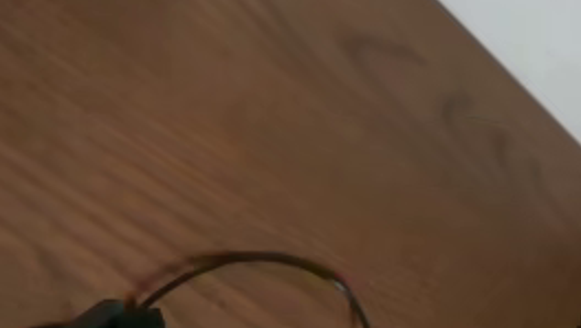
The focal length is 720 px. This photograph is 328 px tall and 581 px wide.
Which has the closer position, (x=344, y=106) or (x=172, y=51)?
(x=172, y=51)

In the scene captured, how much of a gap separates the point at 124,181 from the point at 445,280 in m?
0.325

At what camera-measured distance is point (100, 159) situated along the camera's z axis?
0.431 m

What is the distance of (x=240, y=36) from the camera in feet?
1.646

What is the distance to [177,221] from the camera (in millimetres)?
463

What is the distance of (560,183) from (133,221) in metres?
0.537

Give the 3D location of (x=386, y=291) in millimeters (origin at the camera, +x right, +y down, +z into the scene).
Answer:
(79, 103, 589)

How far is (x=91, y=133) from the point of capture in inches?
16.80

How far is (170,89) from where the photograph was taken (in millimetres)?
464

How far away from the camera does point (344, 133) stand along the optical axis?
0.567 m

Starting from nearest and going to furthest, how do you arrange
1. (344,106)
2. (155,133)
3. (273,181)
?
1. (155,133)
2. (273,181)
3. (344,106)

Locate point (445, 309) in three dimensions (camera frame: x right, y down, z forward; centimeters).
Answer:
(13.9, 12.8, 63.9)

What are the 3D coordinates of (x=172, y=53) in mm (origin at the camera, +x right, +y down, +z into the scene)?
(-74, -71, 464)

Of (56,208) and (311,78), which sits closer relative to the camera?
(56,208)

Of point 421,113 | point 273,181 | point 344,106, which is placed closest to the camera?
point 273,181

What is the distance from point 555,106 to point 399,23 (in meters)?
0.264

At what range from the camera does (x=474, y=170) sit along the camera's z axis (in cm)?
68.3

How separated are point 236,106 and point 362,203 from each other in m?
0.142

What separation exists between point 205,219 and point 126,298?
70 mm

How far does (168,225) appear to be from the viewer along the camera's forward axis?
45.9cm

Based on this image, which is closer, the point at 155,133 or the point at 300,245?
the point at 155,133

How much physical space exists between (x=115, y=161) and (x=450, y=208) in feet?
1.092

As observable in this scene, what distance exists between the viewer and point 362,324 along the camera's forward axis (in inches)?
22.40
